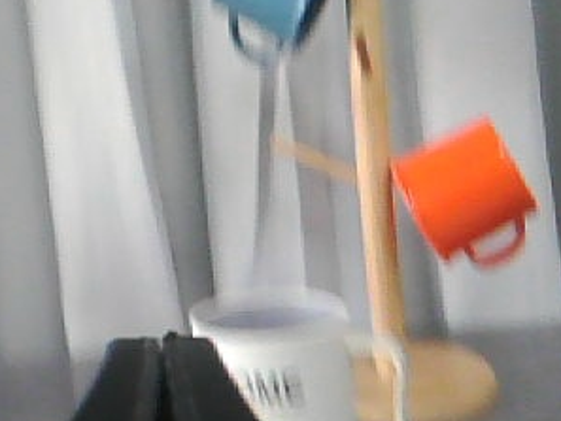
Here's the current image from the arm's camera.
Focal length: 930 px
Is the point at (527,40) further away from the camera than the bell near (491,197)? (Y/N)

I can't tell, because I don't see any bell.

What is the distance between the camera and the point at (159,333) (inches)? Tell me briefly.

The camera is 31 in from the point at (159,333).

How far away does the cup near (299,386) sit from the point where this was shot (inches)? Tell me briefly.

Depth: 18 in.

